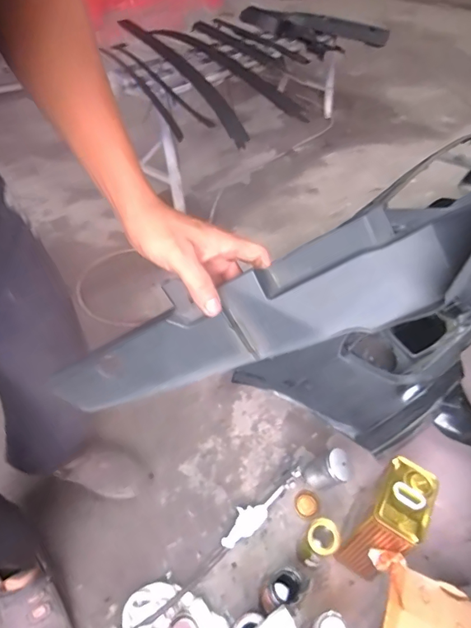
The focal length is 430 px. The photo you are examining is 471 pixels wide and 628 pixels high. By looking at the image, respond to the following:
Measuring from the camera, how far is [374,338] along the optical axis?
1.25 meters

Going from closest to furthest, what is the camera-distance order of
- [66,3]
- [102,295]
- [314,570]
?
[66,3] < [314,570] < [102,295]

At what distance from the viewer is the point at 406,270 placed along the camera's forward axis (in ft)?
1.26

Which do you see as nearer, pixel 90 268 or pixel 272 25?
pixel 90 268

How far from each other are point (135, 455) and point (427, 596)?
28.53 inches

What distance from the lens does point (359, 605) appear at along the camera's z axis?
94.1 cm

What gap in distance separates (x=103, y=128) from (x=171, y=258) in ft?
0.43

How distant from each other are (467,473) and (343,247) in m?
1.04

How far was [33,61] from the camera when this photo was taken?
39.1 centimetres

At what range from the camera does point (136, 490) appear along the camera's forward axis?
3.536ft

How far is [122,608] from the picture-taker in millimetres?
886

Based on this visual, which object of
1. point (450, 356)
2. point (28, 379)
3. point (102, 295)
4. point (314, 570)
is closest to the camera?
point (28, 379)

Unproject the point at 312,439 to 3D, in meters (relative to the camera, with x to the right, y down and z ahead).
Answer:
(0.217, 0.352, 1.204)

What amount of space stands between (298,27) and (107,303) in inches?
73.79

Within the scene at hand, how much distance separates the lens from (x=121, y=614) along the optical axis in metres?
0.88

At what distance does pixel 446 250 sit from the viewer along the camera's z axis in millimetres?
368

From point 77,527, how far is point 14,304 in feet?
2.22

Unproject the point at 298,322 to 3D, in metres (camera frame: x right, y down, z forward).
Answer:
(0.061, 0.009, 0.418)

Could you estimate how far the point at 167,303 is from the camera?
63.63 inches

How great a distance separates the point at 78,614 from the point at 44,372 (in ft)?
1.88

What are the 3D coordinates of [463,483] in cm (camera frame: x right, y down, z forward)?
(61.4, 45.6, 114.7)

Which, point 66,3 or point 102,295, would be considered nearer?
point 66,3

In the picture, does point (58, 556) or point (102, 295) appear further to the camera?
point (102, 295)
